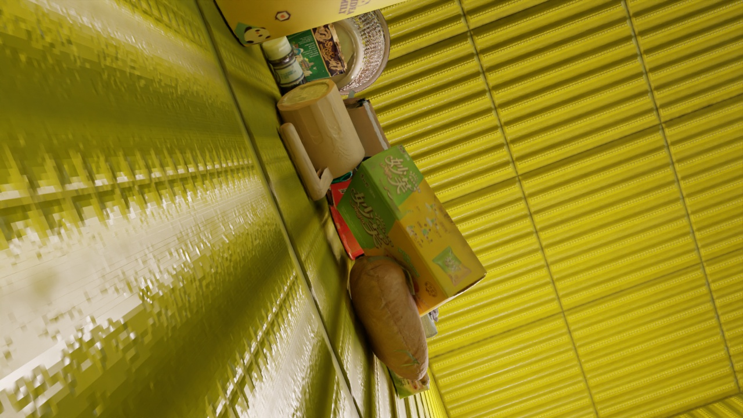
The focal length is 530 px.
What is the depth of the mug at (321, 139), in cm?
66.9
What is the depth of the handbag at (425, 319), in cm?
102.2
